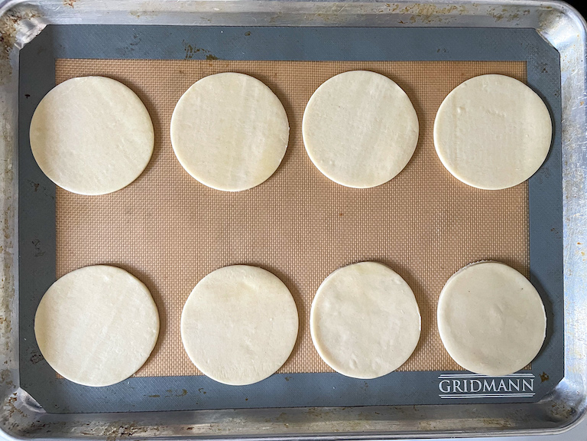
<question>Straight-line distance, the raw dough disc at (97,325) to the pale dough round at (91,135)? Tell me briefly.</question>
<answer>It comes to 14.5 centimetres.</answer>
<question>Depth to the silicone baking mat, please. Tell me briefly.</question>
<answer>Roughly 39.0 centimetres from the viewpoint.</answer>
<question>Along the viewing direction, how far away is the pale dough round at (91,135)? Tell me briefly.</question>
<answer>Approximately 38.1 centimetres.</answer>
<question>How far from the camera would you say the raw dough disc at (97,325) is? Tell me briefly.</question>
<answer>The raw dough disc at (97,325) sits about 37.7 centimetres away.</answer>
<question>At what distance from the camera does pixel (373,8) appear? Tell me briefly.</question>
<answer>It's 38.3 centimetres away.</answer>
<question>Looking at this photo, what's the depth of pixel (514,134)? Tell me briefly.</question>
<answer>Estimated at 38.9 centimetres.</answer>
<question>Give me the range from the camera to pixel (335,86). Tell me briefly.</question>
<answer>Somewhere near 38.6 centimetres.</answer>
